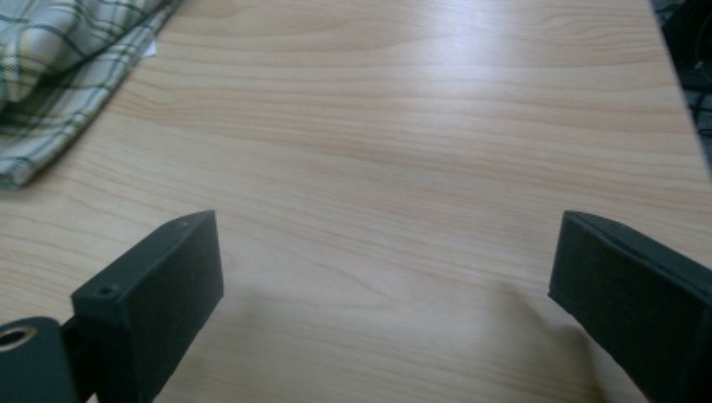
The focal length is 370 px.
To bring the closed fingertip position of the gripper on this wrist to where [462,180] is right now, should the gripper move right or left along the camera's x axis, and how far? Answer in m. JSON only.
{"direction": "right", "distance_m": 0.029}

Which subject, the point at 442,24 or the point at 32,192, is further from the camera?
the point at 442,24

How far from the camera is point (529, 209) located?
121mm

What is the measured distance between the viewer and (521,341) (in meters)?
0.099

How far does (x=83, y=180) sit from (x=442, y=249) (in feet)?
0.415

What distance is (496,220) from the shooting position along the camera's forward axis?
0.119 metres

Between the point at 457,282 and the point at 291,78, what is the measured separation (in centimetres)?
10.8

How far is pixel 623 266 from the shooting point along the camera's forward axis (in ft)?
0.217

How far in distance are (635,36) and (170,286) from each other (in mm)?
218

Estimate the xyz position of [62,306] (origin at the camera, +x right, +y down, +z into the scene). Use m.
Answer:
(-0.084, 0.030, 0.105)

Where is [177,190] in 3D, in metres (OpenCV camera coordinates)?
(-0.062, -0.004, 0.126)

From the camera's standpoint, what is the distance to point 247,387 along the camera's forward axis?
0.307 feet

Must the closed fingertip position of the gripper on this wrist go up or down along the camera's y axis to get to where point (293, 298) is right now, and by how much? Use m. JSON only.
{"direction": "down", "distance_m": 0.022}

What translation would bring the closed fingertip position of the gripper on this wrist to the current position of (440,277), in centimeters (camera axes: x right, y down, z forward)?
(1.7, 1.6, -0.4)

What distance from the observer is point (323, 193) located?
125mm

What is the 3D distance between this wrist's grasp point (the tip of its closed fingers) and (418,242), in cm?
1.3

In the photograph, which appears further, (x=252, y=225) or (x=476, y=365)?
(x=252, y=225)

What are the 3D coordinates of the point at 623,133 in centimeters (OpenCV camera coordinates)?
(10.3, -2.6, 13.9)

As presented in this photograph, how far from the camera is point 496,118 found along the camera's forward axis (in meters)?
0.143

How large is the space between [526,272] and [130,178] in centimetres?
13.6

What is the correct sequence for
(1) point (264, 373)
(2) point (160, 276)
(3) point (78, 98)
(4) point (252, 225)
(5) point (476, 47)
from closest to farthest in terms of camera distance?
(2) point (160, 276), (1) point (264, 373), (4) point (252, 225), (3) point (78, 98), (5) point (476, 47)

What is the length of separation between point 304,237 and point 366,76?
0.079m

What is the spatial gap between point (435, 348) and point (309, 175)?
6.9 cm

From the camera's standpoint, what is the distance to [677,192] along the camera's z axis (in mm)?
124

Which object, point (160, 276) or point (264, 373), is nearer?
point (160, 276)

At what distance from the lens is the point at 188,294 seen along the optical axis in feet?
0.237

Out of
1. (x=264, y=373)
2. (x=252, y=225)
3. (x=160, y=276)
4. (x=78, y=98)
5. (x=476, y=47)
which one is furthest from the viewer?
(x=476, y=47)
